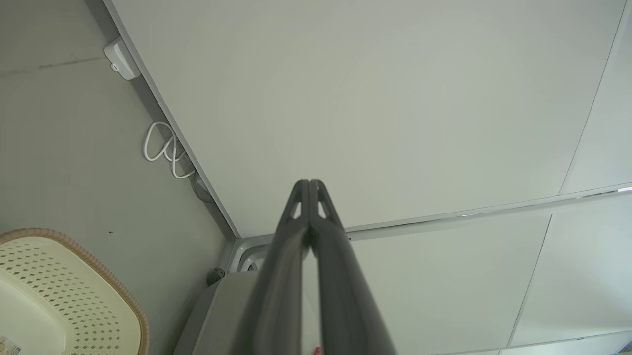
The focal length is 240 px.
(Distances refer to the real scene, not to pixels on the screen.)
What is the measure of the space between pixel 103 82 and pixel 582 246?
1688 millimetres

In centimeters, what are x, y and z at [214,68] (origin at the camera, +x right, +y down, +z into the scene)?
(-26.5, -26.5, 62.0)

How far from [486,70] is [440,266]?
0.778 metres

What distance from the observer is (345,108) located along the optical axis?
0.668 m

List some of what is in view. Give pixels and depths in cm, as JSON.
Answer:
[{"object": "basket", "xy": [74, 296], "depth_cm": 37.1}]

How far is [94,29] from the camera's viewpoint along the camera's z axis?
0.570 metres

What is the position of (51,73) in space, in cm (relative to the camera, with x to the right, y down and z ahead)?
(-54.4, -19.9, 45.8)

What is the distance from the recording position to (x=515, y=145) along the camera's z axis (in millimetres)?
708

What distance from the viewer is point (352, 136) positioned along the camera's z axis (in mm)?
714

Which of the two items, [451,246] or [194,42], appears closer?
[194,42]

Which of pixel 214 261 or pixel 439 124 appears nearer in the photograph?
pixel 439 124

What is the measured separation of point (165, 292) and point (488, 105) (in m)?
1.023

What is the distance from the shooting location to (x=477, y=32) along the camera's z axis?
0.558m

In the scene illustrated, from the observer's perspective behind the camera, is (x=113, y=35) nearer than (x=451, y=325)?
Yes

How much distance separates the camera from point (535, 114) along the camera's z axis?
655 mm

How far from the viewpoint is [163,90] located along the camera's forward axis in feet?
2.141

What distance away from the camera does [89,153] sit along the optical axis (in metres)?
0.515

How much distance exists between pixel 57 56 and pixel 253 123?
442 millimetres
